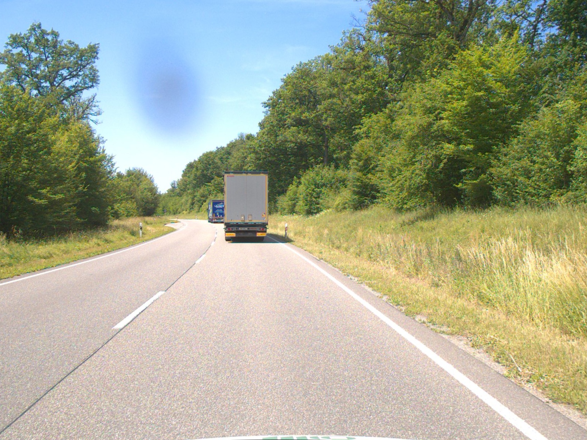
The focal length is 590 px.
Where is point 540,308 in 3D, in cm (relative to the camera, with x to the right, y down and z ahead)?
(384, 131, 933)

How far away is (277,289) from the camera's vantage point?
12.6 meters

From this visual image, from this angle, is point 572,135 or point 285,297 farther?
point 572,135

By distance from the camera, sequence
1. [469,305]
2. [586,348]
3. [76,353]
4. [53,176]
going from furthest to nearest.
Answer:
1. [53,176]
2. [469,305]
3. [586,348]
4. [76,353]

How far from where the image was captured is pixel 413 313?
9644 millimetres

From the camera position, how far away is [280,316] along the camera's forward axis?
29.8 feet

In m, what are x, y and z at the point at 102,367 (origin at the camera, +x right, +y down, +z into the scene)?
(-1.97, 1.45, 6.08)

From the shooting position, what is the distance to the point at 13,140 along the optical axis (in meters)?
32.5

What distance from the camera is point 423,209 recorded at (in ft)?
108

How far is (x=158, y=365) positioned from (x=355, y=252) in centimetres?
1864

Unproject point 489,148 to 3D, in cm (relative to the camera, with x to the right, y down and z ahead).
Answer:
(831, -290, 2537)

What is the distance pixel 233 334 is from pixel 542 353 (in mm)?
3775

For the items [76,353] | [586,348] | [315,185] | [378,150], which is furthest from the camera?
[315,185]

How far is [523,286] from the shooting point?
33.7 feet

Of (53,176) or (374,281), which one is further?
(53,176)

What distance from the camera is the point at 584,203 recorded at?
17430 millimetres

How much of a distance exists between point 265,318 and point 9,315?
399 cm

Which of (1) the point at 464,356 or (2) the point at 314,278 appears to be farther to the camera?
(2) the point at 314,278

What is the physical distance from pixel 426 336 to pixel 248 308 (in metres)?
3.31

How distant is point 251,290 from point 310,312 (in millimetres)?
2979

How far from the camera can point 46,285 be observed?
521 inches

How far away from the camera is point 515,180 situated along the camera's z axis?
22.1 m

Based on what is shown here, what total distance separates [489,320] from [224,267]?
34.7 ft
